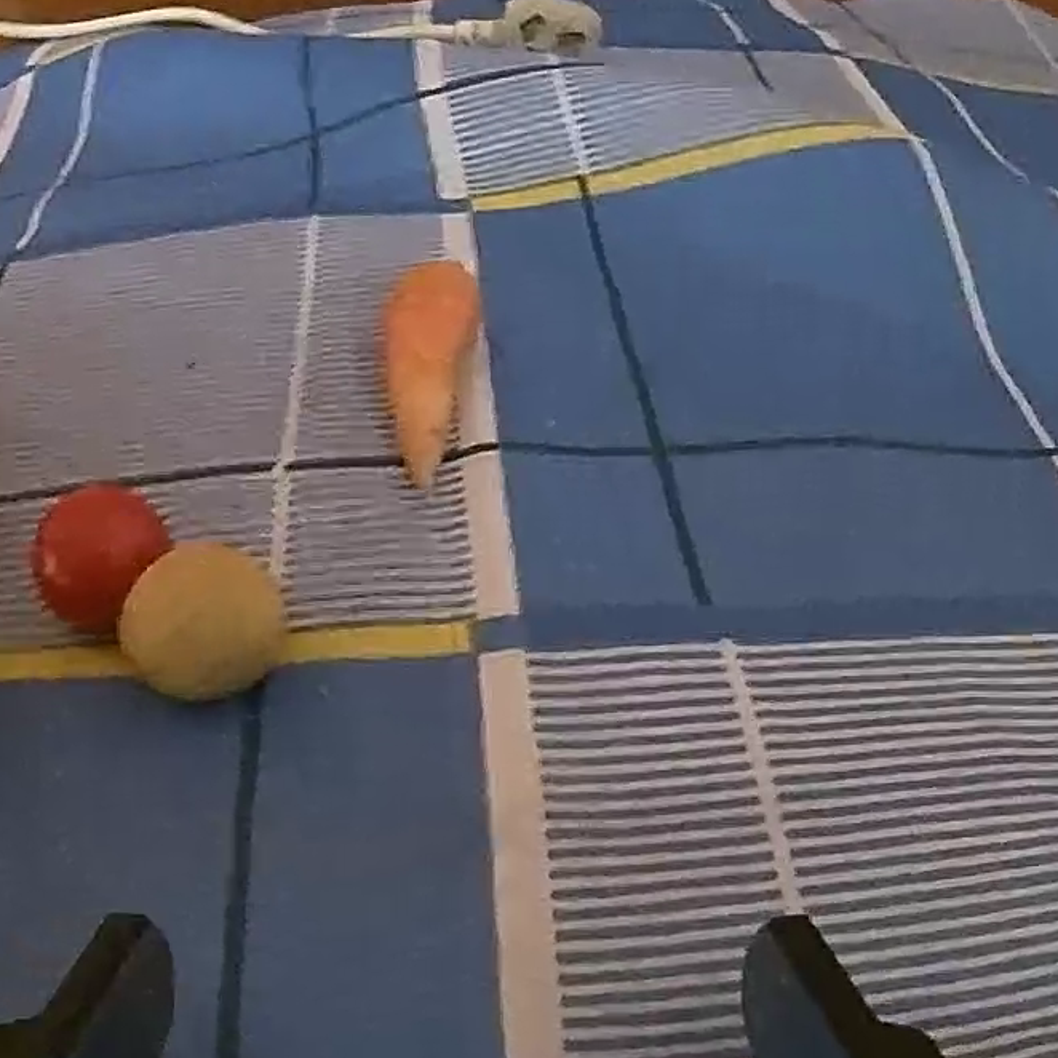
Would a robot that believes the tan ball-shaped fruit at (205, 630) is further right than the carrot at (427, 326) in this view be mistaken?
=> yes
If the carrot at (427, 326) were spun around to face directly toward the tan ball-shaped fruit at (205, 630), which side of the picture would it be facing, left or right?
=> left
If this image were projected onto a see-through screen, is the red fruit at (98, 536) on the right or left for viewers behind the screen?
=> right
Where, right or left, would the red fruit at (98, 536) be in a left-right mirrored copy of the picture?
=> right
